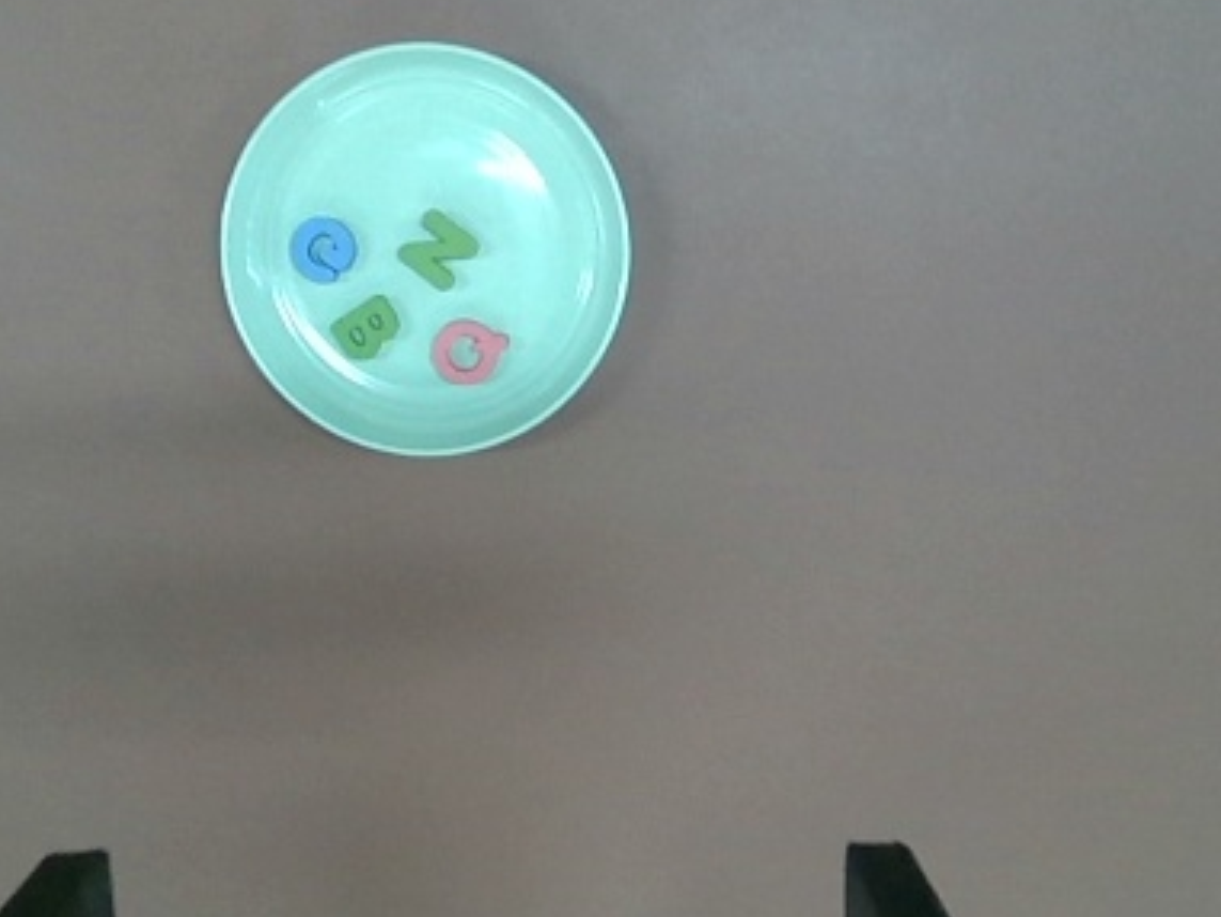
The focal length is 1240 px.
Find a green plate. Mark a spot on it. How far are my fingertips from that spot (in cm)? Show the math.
Where the fingertips would meet: pixel (479, 867), depth ~ 16.4 cm
Green plate: pixel (421, 226), depth ~ 61.9 cm
Forward = object depth - fingertip depth = 61.9 - 16.4 = 45.5 cm
Right of the fingertips ~ -5.9 cm
Down from the fingertips ~ -15.4 cm
Distance = sqrt(forward**2 + right**2 + down**2) = sqrt(45.5**2 + (-5.9)**2 + (-15.4)**2) = 48.4 cm
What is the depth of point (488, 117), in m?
0.607
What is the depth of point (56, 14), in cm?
61.0
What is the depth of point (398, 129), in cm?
61.1
